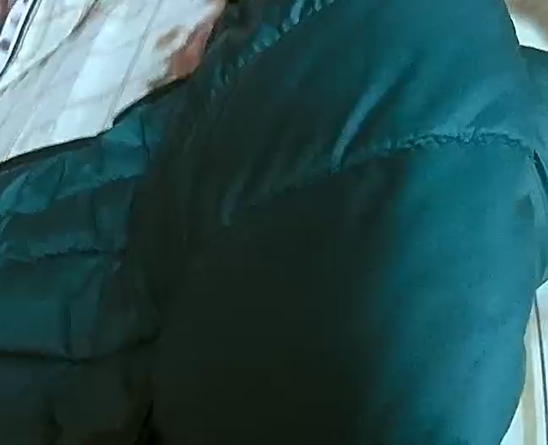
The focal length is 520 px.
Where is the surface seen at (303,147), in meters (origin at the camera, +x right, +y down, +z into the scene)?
(0.006, -0.015, 0.099)

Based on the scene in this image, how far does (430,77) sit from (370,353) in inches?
2.05

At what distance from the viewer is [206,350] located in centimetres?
9.2

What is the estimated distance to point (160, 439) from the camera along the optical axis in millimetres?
91

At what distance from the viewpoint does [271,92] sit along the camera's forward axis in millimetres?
112

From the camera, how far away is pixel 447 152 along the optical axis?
0.281 ft

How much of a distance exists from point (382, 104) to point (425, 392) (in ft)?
0.169

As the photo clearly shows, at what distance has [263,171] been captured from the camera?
0.104m

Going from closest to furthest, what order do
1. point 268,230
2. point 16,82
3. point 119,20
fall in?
point 268,230 < point 119,20 < point 16,82

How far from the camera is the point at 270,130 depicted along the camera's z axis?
10.7 centimetres

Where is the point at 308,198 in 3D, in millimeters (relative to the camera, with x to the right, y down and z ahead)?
(6, -4, 93)

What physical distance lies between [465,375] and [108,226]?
0.526 feet

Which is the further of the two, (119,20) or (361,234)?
(119,20)

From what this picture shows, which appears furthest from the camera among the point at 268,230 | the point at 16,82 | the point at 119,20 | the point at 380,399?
the point at 16,82

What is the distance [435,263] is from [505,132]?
0.032 m

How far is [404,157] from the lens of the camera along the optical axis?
87 mm

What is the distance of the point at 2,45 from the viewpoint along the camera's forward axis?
37.64 inches

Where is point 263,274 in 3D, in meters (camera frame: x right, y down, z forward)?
(-0.002, 0.009, 0.091)

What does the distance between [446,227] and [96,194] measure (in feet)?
0.577

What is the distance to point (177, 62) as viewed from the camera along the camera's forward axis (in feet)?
1.463

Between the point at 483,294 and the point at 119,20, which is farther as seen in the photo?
the point at 119,20

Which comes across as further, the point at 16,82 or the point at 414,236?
the point at 16,82

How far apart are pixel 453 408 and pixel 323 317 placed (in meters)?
0.025
